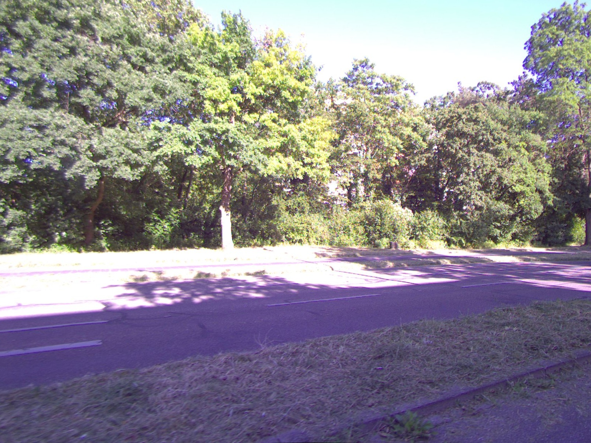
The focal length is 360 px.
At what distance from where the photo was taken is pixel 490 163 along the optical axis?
107 feet

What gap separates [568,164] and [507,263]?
27.1m

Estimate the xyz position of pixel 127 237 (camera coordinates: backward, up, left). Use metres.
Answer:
(-22.54, -0.93, 10.05)

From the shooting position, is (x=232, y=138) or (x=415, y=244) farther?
(x=415, y=244)

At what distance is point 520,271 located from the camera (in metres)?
13.1

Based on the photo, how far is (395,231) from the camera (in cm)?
2711

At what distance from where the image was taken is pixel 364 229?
1126 inches

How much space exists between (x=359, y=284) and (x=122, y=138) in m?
11.0

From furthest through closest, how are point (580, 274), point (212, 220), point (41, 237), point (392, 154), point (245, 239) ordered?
point (392, 154)
point (212, 220)
point (245, 239)
point (41, 237)
point (580, 274)

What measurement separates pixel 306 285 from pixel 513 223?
29973 mm

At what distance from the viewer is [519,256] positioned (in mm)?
20862

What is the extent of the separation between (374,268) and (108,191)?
51.7 feet

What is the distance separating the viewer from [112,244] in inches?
849

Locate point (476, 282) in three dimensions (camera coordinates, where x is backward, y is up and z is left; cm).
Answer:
(-1026, -170, -527)

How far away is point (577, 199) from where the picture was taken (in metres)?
33.2

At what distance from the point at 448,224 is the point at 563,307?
25916mm

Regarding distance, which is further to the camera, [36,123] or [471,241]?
[471,241]

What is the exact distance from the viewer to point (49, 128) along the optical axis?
13.5 metres

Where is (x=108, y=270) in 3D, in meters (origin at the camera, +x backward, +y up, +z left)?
(-12.69, -1.58, 6.30)

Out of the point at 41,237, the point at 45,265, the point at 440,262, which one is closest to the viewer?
the point at 45,265

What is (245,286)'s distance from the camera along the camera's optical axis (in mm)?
9745

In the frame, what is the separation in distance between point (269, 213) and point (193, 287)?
1993cm

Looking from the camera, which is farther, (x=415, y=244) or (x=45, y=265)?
(x=415, y=244)
